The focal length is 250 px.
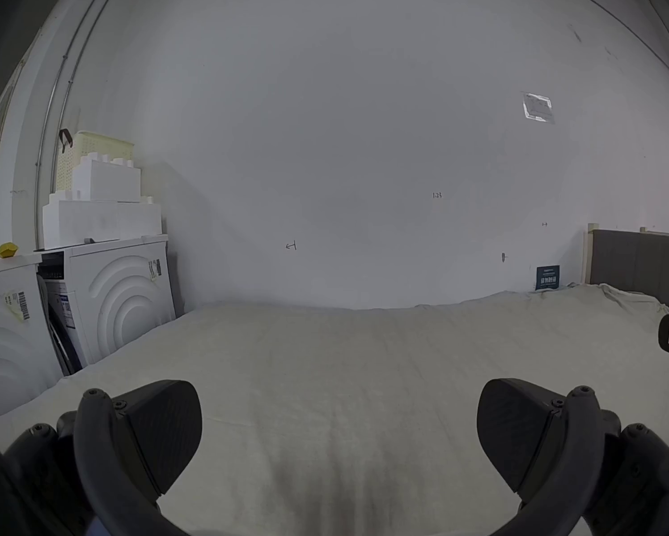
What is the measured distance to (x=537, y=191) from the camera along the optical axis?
37.24 inches

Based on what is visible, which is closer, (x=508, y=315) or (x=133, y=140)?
(x=508, y=315)

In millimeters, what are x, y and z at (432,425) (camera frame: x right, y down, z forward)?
(161, 265, 354)

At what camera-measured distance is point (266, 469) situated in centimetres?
28.0

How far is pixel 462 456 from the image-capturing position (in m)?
0.274

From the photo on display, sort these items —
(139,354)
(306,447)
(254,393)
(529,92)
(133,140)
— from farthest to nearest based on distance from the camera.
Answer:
(133,140)
(529,92)
(139,354)
(254,393)
(306,447)

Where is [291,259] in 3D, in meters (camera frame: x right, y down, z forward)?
(-0.184, -0.038, 1.085)

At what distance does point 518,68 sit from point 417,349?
151.0cm

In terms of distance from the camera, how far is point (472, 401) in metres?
0.392

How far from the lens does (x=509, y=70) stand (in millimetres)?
845

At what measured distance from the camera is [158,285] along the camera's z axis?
94.0 cm

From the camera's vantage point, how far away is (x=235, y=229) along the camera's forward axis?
3.563 ft

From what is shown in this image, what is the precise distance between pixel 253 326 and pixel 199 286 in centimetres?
51.8

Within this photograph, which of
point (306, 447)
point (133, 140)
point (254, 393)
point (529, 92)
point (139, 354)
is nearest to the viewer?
point (306, 447)

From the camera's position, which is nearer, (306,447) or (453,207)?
(306,447)

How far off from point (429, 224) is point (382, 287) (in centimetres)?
33.6

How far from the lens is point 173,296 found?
3.854 feet

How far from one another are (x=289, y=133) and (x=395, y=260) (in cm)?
72.2

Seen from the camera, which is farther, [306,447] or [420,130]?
[420,130]

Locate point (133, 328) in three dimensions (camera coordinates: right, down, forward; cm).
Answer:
(-77.3, 24.1, 76.9)

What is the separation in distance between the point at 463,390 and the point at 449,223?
30.12 inches

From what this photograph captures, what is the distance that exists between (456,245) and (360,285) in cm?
45.5

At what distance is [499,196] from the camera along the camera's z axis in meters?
0.971
